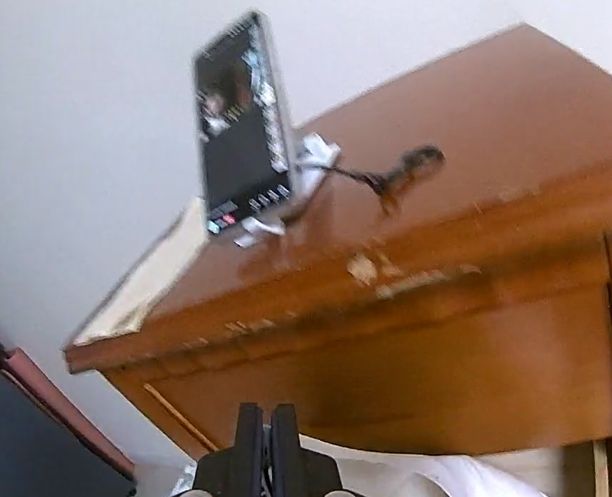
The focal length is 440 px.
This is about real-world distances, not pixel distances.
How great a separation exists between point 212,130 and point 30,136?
68.4cm

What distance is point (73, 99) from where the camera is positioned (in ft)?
2.224

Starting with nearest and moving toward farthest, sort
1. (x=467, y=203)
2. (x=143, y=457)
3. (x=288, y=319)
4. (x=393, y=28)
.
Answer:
(x=467, y=203) → (x=288, y=319) → (x=393, y=28) → (x=143, y=457)

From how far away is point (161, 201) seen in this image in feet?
2.511

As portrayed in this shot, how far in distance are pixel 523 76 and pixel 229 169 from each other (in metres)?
0.246

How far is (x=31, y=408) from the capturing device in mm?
1315

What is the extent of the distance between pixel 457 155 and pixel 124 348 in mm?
270

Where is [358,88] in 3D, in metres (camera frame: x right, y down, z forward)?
(0.074, -0.214, 0.559)

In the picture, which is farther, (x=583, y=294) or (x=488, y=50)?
(x=488, y=50)

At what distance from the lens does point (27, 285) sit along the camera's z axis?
3.492ft

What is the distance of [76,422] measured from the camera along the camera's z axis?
1.480 m

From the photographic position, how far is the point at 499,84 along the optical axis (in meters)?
0.315

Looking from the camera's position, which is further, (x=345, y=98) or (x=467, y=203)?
(x=345, y=98)

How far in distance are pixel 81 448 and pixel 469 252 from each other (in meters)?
1.736

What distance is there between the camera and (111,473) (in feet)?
4.870

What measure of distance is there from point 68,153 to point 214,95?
0.599m

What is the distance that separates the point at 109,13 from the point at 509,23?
1.865ft

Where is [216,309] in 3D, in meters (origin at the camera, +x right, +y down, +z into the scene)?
(-0.055, 0.037, 0.264)

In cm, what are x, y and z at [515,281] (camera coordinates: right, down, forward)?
(11.2, 1.5, 21.5)

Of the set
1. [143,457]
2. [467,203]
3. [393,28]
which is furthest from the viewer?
[143,457]

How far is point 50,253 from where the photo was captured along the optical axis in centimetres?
94.6

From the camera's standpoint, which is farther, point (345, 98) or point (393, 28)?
point (345, 98)

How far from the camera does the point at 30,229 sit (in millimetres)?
916
